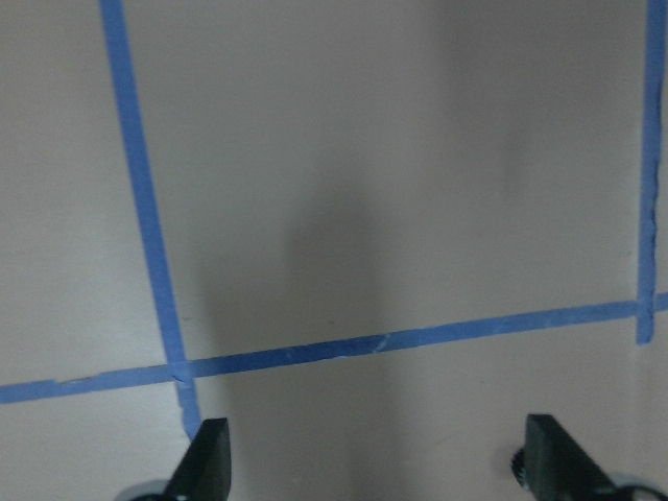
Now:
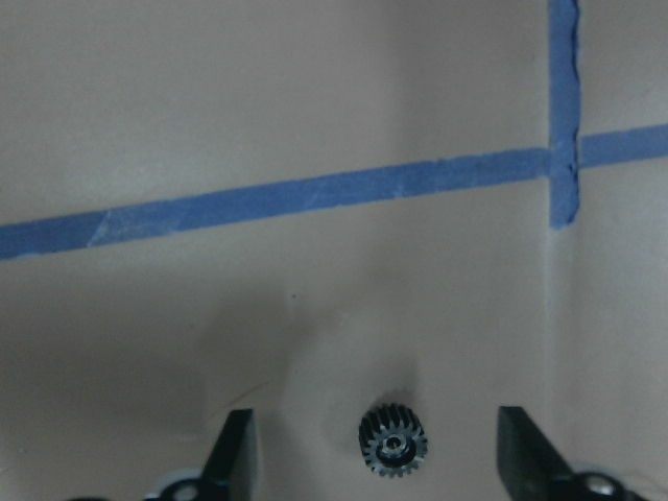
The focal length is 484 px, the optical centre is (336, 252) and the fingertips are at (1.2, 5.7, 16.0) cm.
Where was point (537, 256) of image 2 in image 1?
[626, 361]
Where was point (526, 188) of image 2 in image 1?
[622, 322]
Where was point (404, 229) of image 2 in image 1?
[549, 345]
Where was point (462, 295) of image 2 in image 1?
[580, 384]
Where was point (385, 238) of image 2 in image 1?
[538, 350]
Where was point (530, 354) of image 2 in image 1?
[619, 419]
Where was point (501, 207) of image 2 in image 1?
[606, 333]
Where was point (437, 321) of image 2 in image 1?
[563, 399]
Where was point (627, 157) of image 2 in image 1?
out of view
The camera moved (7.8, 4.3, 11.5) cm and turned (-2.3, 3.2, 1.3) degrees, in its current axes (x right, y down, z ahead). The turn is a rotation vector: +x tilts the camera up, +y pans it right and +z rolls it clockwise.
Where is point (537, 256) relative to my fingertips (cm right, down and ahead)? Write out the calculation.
Same point in image 1: (626, 361)
Lens distortion: small
Without the rotation = (626, 361) rotated by (2.3, -3.2, -1.3) degrees = (590, 332)
Parallax in y = 332 - 256 = 76 px
Pixels from centre = 332 - 252 = 80 px
Depth = (focal length × move down - pixels from centre × move ahead) / parallax = (484 × 4.3 - 80 × 11.5) / 76 = (2081.2 - 920) / 76 = 1161.2 / 76 = 15.3 cm
Right of the camera = (x - centre x) × depth / focal length = (537 - 336) × 15.3 / 484 = 6.4 cm
Down from the camera = (y - centre y) × depth / focal length = (256 - 252) × 15.3 / 484 = 0.1 cm
From the fingertips = (right, down, depth) - fingertips = (6.4, 0.1, 15.3) - (1.2, 5.7, 16.0) = (5.2, -5.6, -0.7) cm
Between the fingers? no
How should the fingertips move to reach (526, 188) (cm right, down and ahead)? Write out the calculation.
Same point in image 1: (622, 322)
Lens distortion: small
Without the rotation = (622, 322) rotated by (2.3, -3.2, -1.3) degrees = (587, 294)
Parallax in y = 294 - 188 = 106 px
Pixels from centre = 294 - 252 = 42 px
Depth = (focal length × move down - pixels from centre × move ahead) / parallax = (484 × 4.3 - 42 × 11.5) / 106 = (2081.2 - 483) / 106 = 1598.2 / 106 = 15.1 cm
Right of the camera = (x - centre x) × depth / focal length = (526 - 336) × 15.1 / 484 = 5.9 cm
Down from the camera = (y - centre y) × depth / focal length = (188 - 252) × 15.1 / 484 = -2.0 cm
From the fingertips = (right, down, depth) - fingertips = (5.9, -2.0, 15.1) - (1.2, 5.7, 16.0) = (4.7, -7.7, -0.9) cm
Between the fingers? no
